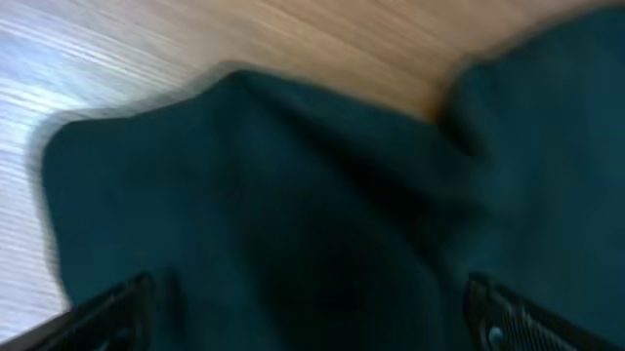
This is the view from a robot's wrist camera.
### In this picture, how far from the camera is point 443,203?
172 mm

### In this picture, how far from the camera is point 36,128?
115 mm

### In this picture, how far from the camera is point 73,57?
119 mm

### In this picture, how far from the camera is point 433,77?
174 mm

